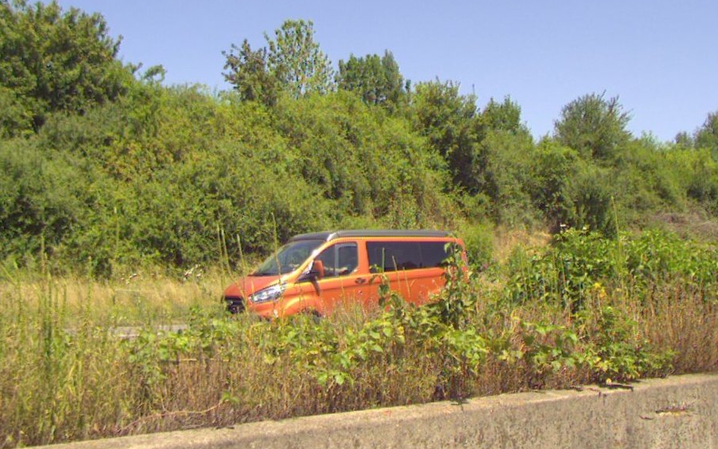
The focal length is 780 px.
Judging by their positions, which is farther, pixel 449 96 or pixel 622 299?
pixel 449 96

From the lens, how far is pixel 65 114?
2603 cm

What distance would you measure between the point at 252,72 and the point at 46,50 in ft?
25.8

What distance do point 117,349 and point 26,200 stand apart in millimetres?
12681

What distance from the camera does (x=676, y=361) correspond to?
4316 mm

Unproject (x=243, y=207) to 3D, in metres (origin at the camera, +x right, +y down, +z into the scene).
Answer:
(-4.04, -0.57, 26.67)

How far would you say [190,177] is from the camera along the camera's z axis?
2631 centimetres

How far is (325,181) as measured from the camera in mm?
30065

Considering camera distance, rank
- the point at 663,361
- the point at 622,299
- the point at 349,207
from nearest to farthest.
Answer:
1. the point at 663,361
2. the point at 622,299
3. the point at 349,207

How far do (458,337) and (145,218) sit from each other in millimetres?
22622

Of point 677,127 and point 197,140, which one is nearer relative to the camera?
point 197,140

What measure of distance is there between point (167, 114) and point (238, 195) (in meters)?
4.19

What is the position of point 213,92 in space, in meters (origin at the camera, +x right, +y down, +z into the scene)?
(-5.81, -5.01, 30.46)

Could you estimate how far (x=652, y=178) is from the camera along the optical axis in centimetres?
4546

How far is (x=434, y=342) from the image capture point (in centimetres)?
363

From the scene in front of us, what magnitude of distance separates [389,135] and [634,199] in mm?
15766

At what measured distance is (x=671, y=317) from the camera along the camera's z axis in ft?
14.3

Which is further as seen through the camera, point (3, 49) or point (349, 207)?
point (349, 207)

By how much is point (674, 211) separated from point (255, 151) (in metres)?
28.0

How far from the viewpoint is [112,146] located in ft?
86.1

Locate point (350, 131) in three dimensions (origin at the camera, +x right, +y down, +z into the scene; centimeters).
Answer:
(-42, -382, 3324)

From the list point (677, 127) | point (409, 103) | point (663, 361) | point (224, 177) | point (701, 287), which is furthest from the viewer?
point (677, 127)

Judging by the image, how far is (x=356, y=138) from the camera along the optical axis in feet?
109
